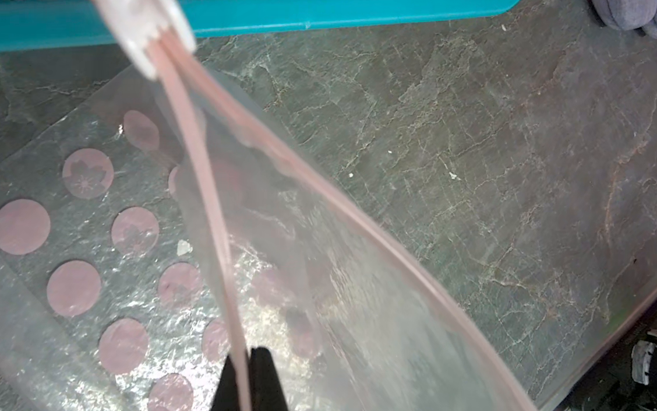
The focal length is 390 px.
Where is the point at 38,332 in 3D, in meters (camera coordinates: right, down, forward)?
(-0.150, 0.062, 0.187)

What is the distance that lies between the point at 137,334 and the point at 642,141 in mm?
509

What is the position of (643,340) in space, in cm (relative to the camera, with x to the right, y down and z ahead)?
(27.5, 10.7, 44.0)

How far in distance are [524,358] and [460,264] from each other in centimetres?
9.7

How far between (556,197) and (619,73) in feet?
0.522

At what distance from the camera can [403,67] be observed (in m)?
0.310

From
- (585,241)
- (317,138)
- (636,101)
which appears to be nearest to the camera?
(317,138)

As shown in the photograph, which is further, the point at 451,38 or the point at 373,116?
the point at 451,38

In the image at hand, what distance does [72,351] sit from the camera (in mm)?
196

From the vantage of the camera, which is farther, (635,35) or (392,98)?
(635,35)

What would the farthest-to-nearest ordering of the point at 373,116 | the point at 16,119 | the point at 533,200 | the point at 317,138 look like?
the point at 533,200 > the point at 373,116 > the point at 317,138 > the point at 16,119

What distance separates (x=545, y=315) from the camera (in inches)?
15.39

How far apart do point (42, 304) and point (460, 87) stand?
0.328 meters

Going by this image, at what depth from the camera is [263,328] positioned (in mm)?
244

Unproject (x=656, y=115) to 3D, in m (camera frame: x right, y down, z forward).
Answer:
(0.337, -0.095, 0.485)

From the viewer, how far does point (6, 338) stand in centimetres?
17.9

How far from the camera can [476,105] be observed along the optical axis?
1.148 feet

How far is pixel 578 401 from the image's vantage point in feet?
1.320

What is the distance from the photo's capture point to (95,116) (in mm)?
196

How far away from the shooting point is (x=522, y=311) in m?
0.376

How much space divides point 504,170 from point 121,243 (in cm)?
30.8

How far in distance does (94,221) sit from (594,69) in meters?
0.470

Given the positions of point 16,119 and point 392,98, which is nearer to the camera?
point 16,119
